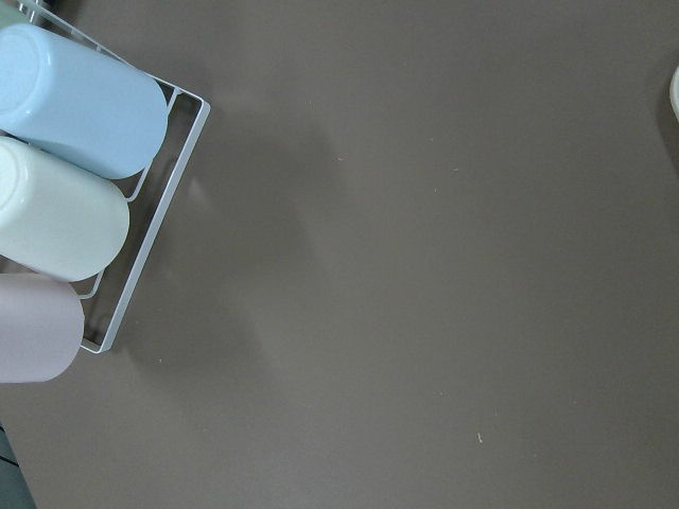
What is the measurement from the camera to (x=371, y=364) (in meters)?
0.387

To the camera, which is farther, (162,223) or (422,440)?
(162,223)

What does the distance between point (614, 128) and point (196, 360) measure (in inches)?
14.52

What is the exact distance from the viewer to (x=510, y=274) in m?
0.373

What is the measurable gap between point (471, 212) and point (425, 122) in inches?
3.06

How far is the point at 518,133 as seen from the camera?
37.2 centimetres

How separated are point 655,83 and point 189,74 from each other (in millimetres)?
357

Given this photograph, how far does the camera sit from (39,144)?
10.79 inches

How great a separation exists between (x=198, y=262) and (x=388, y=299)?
15.7cm

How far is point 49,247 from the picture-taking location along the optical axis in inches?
11.31

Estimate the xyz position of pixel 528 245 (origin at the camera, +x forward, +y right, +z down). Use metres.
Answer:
(0.371, 0.142, -0.009)

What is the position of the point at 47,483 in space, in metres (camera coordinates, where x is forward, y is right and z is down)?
(0.422, -0.252, 0.194)

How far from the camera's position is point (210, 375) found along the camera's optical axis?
15.87 inches

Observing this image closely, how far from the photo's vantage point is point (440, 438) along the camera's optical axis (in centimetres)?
38.1

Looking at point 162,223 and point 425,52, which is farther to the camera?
point 162,223

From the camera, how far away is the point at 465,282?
1.238ft

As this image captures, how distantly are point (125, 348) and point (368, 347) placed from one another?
0.203 m

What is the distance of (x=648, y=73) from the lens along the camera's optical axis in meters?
0.360

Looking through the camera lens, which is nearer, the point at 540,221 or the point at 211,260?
the point at 540,221

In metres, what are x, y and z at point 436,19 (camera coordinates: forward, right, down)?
(0.378, 0.074, -0.183)

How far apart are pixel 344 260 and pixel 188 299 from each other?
0.435 feet
